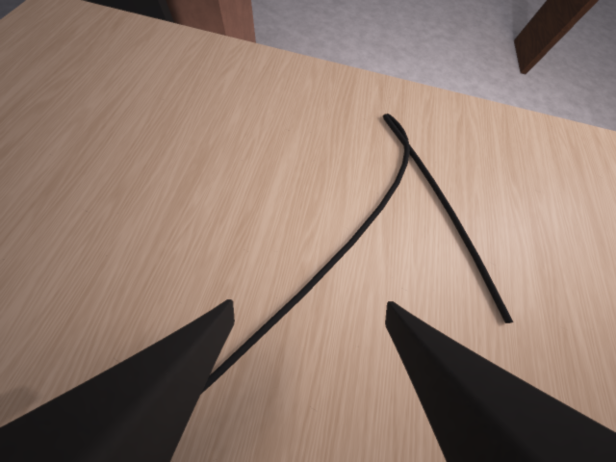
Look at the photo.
Input: In gripper coordinates, how is the point at <279, 90> offset from the fingertips?
A: 4.3 cm left, 18.2 cm up, 24.2 cm forward B: 4.3 cm right, 18.2 cm down, 24.2 cm forward C: 4.3 cm left, 18.2 cm down, 24.2 cm forward D: 4.3 cm right, 18.2 cm up, 24.2 cm forward
Output: A
Input: How far away from the viewer does the point at <545, 389> sit?
A: 3.0 cm B: 5.7 cm C: 10.7 cm D: 20.1 cm
Output: D
Input: How much reach is still needed along the approach axis to get level with the point at <417, 242>?
A: 13.5 cm B: 9.6 cm C: 19.0 cm
Output: A
